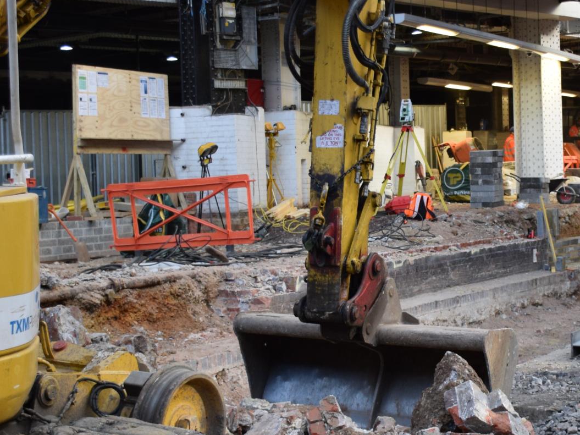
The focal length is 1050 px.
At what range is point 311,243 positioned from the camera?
24.7 feet

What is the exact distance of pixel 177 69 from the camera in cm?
3705

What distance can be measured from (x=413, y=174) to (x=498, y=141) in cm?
1559

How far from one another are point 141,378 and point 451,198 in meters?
20.5

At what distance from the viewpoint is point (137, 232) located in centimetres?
1551

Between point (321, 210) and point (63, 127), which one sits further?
point (63, 127)

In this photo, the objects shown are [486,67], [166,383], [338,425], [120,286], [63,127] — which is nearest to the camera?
[166,383]

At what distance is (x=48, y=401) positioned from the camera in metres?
5.26

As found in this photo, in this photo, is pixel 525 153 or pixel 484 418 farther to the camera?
pixel 525 153

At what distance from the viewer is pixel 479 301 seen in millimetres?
16474

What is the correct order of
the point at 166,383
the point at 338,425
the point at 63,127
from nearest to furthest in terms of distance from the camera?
1. the point at 166,383
2. the point at 338,425
3. the point at 63,127

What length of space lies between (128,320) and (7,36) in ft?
28.2

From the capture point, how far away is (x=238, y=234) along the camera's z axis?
15219mm

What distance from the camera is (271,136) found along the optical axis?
70.5ft

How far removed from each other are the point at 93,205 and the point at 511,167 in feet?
42.9

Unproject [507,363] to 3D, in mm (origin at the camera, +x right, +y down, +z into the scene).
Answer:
(1832, 1238, 8687)

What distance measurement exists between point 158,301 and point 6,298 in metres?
8.89

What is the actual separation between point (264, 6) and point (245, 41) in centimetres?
100

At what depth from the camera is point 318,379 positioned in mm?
9215

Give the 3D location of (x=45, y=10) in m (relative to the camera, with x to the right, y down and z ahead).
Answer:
(-1.28, -1.10, 5.80)

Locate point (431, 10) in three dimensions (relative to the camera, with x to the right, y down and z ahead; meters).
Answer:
(3.31, -4.86, 24.40)

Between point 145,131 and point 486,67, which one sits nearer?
point 145,131

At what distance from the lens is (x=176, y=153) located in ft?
67.7
